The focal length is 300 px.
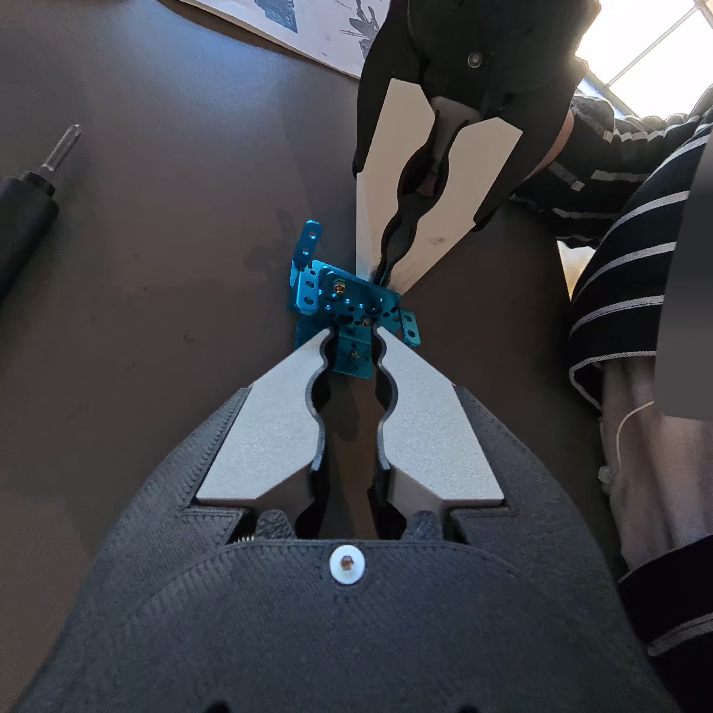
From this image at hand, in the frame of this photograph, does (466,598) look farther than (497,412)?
No

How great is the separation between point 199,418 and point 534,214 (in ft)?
1.12

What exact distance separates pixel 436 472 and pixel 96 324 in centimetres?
13.5

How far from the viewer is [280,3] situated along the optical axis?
0.21 m

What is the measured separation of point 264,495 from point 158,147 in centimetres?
17.2

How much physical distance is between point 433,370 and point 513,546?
0.06 meters

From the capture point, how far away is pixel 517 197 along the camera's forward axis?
0.853 feet

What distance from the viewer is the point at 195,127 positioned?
0.16 m

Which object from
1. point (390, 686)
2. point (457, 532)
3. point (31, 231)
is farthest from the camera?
point (31, 231)

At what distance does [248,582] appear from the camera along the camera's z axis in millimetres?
48

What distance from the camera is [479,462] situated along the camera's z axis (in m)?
0.07

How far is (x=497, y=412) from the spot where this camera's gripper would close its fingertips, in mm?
120

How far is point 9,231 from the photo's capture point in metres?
0.10

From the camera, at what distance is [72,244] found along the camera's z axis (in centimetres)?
12.0

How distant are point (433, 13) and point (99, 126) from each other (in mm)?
154

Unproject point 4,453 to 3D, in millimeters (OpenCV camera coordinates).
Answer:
(-114, 31, 97)

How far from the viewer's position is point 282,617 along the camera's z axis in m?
0.04

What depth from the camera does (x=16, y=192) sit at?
103 millimetres

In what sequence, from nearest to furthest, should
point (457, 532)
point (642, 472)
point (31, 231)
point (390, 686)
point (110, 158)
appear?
1. point (390, 686)
2. point (457, 532)
3. point (31, 231)
4. point (110, 158)
5. point (642, 472)

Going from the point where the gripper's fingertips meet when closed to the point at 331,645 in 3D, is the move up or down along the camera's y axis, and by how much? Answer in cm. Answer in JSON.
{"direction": "down", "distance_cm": 5.5}

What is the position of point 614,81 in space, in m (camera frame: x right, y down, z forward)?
(2.665, -2.838, 3.087)

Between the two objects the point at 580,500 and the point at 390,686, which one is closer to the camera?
the point at 390,686

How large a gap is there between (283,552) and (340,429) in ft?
0.32

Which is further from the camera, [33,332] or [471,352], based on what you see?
[471,352]

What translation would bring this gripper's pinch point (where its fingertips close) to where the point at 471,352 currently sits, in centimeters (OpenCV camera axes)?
(8.0, 1.1, 5.4)

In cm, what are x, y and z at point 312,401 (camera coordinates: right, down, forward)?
(-1.5, 1.5, 9.8)

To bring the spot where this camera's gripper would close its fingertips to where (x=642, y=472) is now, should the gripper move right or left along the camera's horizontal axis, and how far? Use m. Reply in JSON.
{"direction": "right", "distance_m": 0.194}
